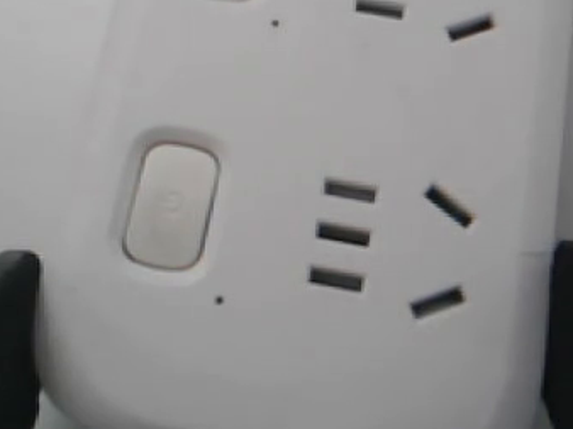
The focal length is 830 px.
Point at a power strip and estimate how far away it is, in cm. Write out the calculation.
Location: (297, 273)
Opposite edges: (99, 87), (562, 129)
Span in the image = √((562 − 99)² + (129 − 87)²) = 465 px
True span ≈ 6.7 cm
Distance from the camera = focal length × true span ÷ span in the image = 830 × 6.7 ÷ 465 = 12.0 cm
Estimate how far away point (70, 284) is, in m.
0.112
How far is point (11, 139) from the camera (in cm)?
14.9
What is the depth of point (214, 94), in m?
0.119
